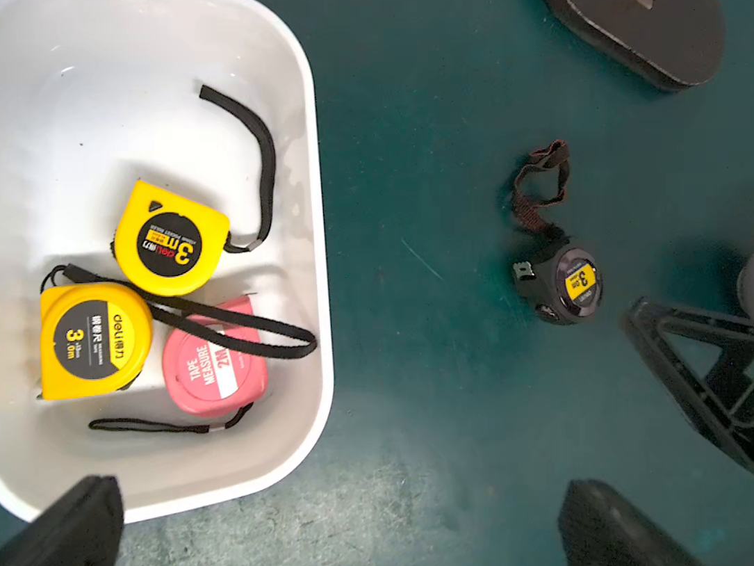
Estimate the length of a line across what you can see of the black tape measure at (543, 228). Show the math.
Real size ≈ 12.3 cm
Edge pixels: (526, 163), (570, 324)
Size in the image = √((570 − 526)² + (324 − 163)²) = 167 px
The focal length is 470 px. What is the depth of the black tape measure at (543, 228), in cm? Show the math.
Distance = focal length × real size / size in the image = 470 × 12.3 / 167 = 34.6 cm
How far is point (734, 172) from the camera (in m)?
0.47
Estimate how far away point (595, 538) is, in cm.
8.3
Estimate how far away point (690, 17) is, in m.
0.44
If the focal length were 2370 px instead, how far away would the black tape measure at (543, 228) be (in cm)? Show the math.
Distance = focal length × real size / size in the image = 2370 × 12.3 / 167 = 174.6 cm
